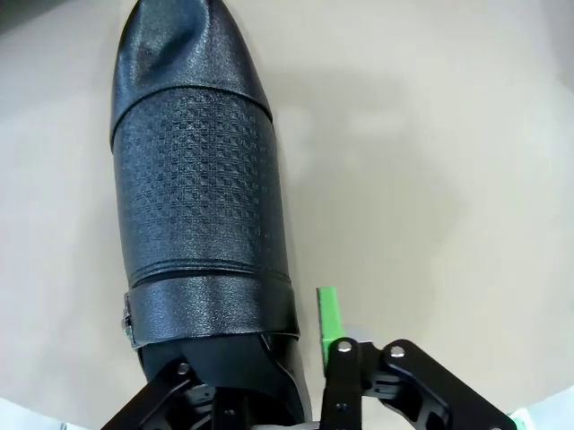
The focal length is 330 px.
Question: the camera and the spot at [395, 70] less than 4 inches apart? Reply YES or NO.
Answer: NO

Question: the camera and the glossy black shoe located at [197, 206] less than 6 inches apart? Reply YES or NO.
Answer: YES

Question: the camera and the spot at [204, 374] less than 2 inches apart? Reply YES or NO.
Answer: NO

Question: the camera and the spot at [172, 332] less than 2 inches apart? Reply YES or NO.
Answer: NO

